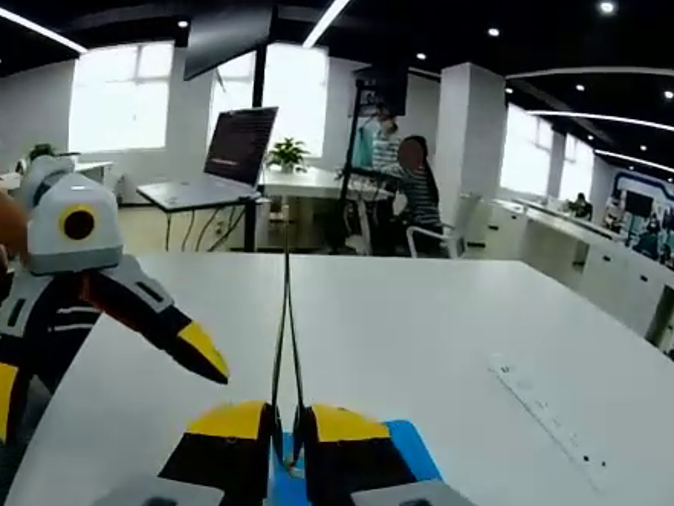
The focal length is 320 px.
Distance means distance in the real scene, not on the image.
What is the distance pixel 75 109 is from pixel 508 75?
6151 mm

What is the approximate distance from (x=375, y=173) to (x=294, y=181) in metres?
0.782

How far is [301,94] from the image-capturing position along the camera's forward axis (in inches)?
160.28

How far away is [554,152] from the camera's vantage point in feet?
16.303

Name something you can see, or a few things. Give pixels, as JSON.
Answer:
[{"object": "tweezers", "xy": [285, 327]}]

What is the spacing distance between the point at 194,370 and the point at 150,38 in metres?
4.953

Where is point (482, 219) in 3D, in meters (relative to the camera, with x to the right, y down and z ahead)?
(1.637, -0.375, 3.355)

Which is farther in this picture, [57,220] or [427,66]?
[427,66]

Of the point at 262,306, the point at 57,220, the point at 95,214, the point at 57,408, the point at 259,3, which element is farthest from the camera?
the point at 259,3

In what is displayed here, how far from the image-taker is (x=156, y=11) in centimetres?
252.8

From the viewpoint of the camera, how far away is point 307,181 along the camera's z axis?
2514 mm

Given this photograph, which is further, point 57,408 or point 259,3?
point 259,3

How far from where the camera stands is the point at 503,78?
365.0 cm

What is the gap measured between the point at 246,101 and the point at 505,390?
4.435m

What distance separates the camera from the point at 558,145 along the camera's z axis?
4.959m

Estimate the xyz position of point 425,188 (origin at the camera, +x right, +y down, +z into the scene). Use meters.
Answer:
(0.614, -0.436, 2.130)

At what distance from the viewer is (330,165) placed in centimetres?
447.3

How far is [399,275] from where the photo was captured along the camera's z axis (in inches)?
29.29
